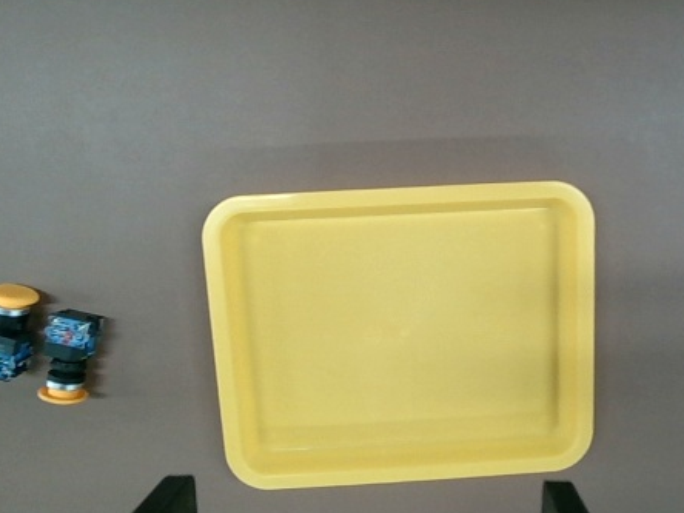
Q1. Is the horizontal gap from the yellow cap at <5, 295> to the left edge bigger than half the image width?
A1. no

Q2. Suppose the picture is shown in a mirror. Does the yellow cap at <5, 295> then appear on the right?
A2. yes

